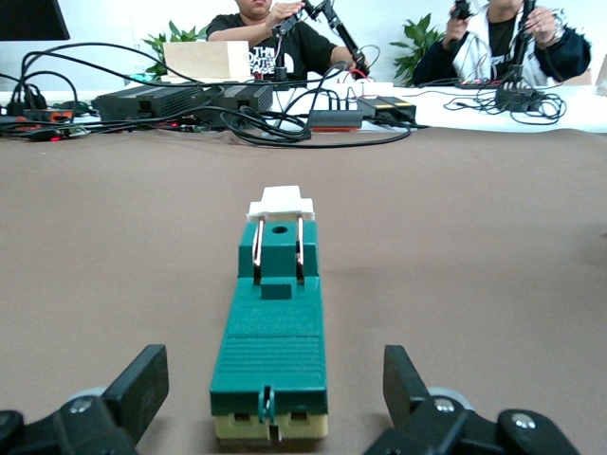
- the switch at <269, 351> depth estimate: 14.8 cm
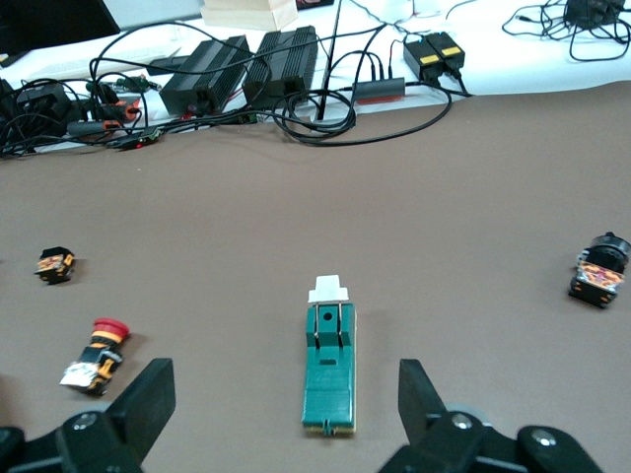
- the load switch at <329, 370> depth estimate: 34.2 cm
